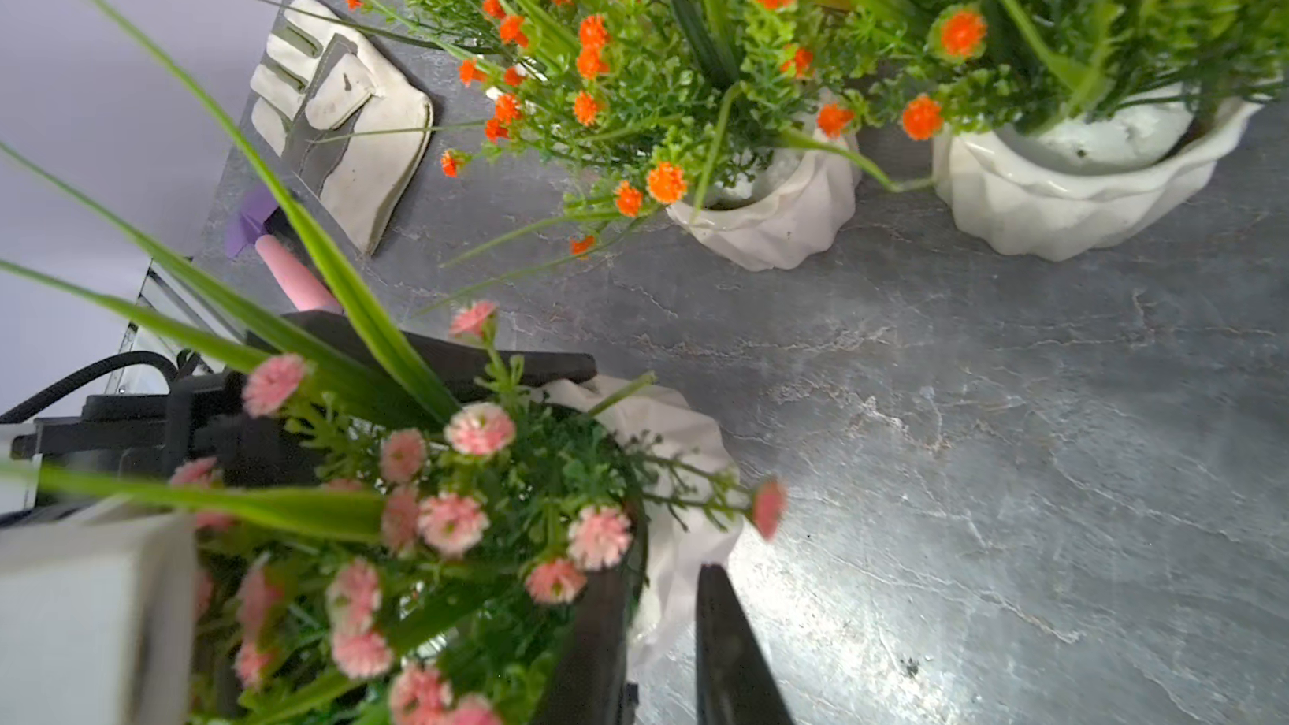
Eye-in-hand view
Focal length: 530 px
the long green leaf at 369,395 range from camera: 11.3 centimeters.
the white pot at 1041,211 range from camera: 18.1 centimeters.
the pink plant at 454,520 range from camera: 9.2 centimeters.
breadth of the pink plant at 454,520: 1.2 centimeters.
